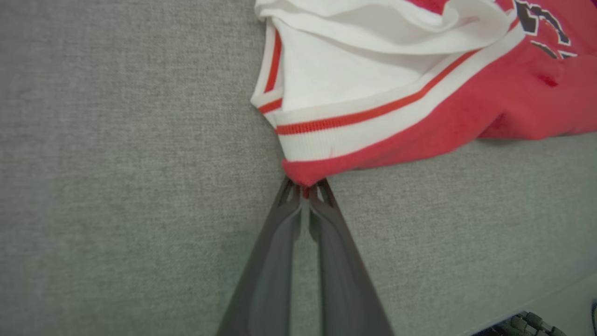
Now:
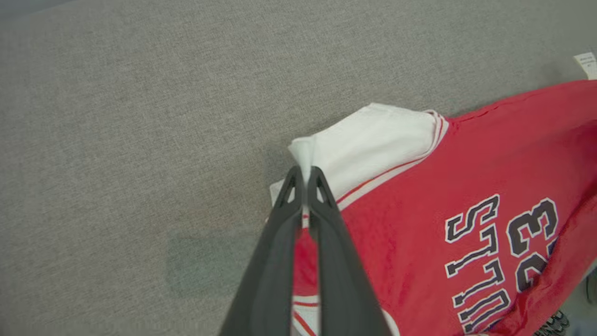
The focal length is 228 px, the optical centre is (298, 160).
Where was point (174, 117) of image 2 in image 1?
out of view
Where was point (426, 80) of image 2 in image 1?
out of view
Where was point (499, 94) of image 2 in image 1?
out of view
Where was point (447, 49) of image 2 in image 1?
out of view
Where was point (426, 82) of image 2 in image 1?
out of view
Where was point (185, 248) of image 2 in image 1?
out of view
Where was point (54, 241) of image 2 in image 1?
out of view
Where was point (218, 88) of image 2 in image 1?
out of view
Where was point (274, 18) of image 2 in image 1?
out of view
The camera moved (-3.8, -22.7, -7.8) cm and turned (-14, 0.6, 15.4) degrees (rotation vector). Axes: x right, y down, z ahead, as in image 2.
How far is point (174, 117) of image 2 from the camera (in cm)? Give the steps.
In image 1: out of view, so can't triangulate
Depth ≈ 17.5 cm
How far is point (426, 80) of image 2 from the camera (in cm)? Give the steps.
In image 1: out of view, so can't triangulate
Depth ≈ 22.3 cm
